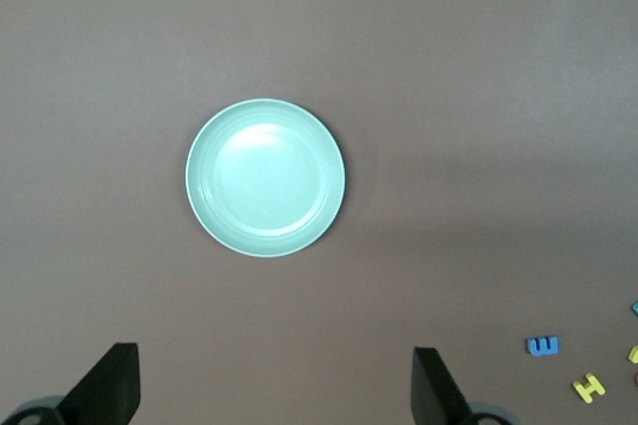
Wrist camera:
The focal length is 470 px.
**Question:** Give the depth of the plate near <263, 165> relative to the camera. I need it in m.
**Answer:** 0.599

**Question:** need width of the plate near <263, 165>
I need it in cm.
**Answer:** 19.9

